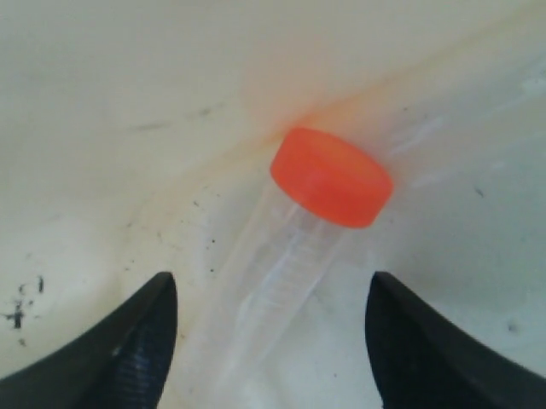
<question>Where does the orange-red cap at (333, 176) sit relative to the end effector, in its frame, along all three axes, in inches?</question>
<answer>0.7 to the right, 1.4 up and 0.1 forward</answer>
